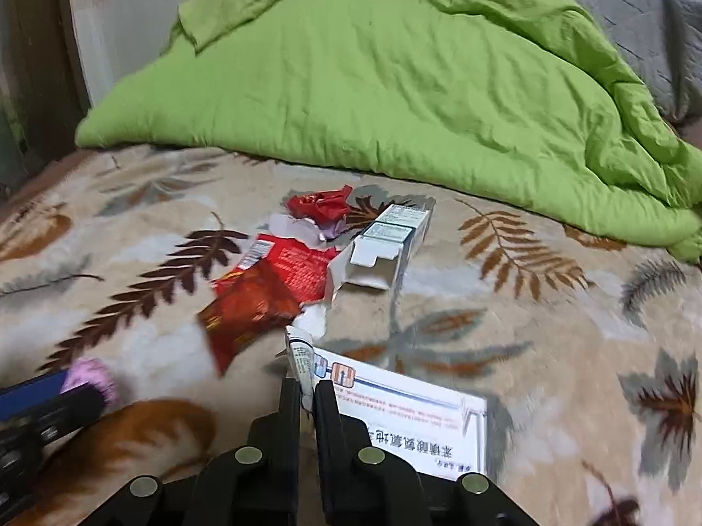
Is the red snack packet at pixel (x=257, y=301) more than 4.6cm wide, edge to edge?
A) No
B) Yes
A)
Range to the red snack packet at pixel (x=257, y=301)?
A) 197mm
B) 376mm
A)
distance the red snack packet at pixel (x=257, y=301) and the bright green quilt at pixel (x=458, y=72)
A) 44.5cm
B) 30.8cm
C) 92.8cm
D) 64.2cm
A)
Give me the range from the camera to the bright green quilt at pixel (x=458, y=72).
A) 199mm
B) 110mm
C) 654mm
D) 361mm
D)
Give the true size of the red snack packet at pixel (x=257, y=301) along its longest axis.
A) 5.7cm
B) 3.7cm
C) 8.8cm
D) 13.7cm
A)
